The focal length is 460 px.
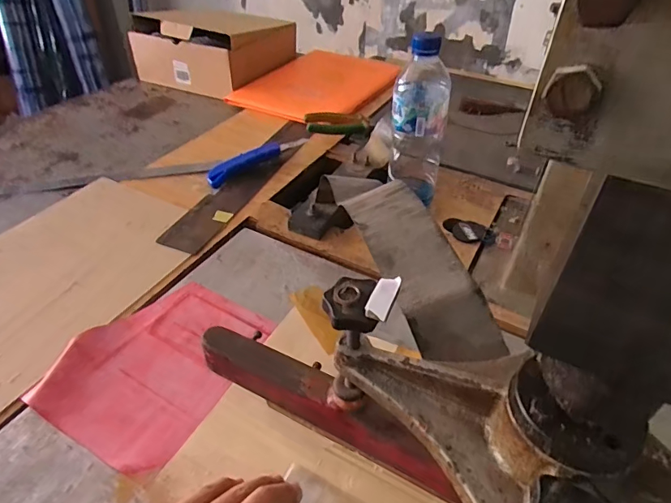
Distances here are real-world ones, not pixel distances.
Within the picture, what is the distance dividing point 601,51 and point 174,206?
0.603 m

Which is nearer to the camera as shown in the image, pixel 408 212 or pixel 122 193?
pixel 408 212

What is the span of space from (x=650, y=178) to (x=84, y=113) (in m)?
1.051

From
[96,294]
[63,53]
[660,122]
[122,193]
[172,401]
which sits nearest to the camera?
[660,122]

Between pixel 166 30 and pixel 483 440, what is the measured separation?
99.1 cm

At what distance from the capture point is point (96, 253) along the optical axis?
565 millimetres

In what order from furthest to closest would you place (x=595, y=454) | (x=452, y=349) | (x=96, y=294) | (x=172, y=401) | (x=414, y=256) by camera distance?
1. (x=96, y=294)
2. (x=172, y=401)
3. (x=414, y=256)
4. (x=452, y=349)
5. (x=595, y=454)

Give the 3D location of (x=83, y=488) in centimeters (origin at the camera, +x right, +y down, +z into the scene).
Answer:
(-19.5, 18.4, 35.2)

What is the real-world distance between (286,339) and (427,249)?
0.592 ft

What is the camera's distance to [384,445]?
318 mm

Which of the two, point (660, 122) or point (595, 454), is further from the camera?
point (595, 454)

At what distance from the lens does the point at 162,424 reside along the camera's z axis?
0.396 metres

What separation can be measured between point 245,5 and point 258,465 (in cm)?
195.5

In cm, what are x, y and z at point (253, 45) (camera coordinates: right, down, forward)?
(-16.7, -42.1, 93.7)

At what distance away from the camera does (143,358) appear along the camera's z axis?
0.448m

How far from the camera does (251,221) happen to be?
627 mm

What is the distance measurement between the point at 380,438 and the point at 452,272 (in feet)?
0.426

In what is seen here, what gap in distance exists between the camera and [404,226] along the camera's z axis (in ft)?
1.250

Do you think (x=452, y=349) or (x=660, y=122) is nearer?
(x=660, y=122)

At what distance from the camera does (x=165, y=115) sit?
89.4 centimetres

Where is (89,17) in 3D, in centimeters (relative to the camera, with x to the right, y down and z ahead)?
(-100.8, -96.0, 187.0)

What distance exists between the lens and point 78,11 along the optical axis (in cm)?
187.0

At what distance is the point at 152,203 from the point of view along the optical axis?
64.0 centimetres
